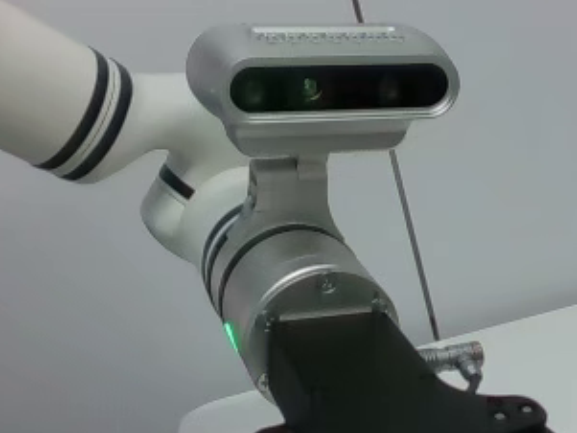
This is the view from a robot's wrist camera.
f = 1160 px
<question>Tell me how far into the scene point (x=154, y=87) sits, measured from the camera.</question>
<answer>59.0cm</answer>
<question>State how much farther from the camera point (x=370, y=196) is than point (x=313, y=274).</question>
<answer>37.2cm</answer>
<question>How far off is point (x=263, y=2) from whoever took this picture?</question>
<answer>80.4cm</answer>
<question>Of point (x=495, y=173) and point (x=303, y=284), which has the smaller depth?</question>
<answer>Point (x=303, y=284)</answer>
